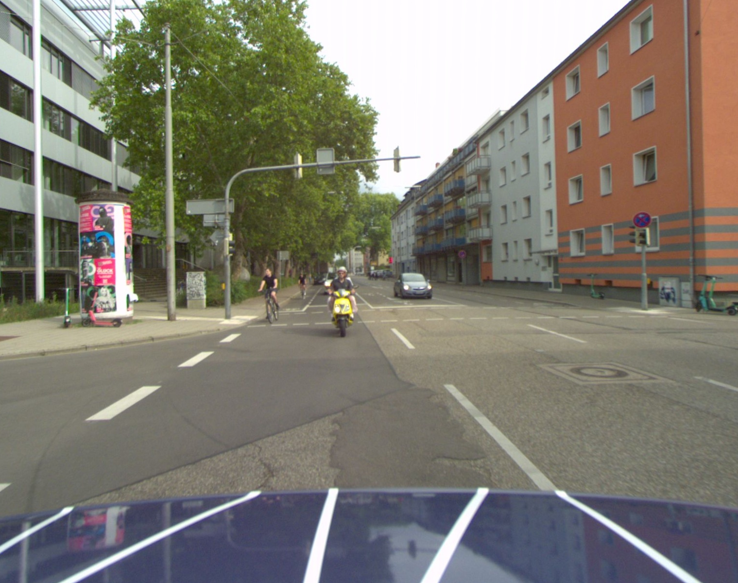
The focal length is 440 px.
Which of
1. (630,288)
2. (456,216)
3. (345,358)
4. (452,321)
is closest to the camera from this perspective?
(345,358)

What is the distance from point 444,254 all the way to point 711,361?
42.9 metres

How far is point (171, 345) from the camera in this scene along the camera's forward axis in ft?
36.0

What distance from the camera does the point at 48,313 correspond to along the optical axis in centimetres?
1530

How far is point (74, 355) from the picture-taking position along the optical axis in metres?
9.23

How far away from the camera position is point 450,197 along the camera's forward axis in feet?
150

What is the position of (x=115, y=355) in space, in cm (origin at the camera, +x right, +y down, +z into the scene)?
(-569, 142, 954)

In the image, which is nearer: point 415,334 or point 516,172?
point 415,334

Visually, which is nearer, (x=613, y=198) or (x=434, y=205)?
(x=613, y=198)

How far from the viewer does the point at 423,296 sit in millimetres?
24156

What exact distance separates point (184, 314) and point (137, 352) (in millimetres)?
8066

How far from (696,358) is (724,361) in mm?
393

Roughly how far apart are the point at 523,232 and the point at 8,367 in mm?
28131

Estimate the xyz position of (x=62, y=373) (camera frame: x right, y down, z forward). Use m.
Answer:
(-5.57, 1.49, 7.67)

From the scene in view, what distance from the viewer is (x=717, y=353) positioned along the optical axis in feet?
31.2

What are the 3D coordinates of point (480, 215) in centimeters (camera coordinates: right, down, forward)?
(923, -648, 3794)

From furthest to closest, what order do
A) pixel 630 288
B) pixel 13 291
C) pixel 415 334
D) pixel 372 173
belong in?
pixel 372 173, pixel 13 291, pixel 630 288, pixel 415 334

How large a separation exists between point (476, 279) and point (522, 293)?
13528 mm

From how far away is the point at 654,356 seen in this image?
361 inches

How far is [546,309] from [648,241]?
544 cm

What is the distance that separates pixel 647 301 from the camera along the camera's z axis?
18957 mm

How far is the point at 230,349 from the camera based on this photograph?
9981 millimetres

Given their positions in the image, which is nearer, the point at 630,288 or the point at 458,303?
the point at 630,288
